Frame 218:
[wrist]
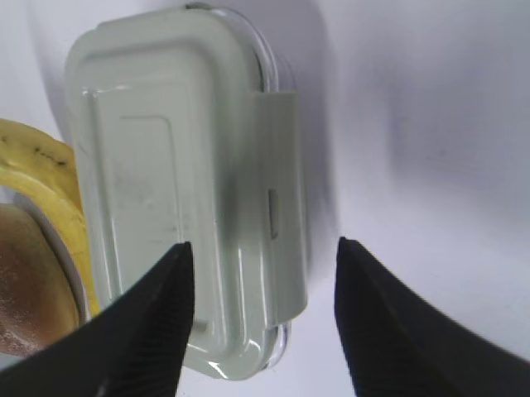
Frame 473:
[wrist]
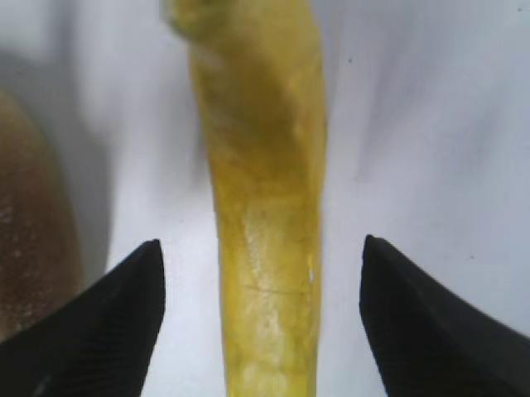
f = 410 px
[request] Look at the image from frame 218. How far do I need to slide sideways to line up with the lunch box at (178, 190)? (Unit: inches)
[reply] Estimate: 1.3 inches to the left.
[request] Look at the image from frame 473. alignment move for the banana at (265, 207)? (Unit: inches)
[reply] The offset is 0.0 inches to the right and 0.5 inches up.
